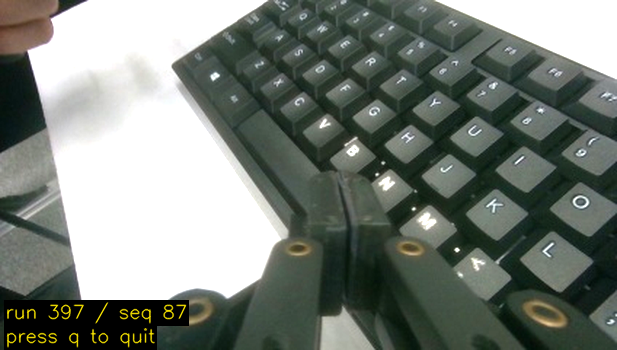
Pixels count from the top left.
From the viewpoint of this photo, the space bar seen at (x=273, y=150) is 134 millimeters away.
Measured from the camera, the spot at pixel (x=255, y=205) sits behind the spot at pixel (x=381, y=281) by 72 millimeters.
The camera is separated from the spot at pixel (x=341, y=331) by 109 millimeters.
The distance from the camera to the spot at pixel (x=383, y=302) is 70 millimeters.
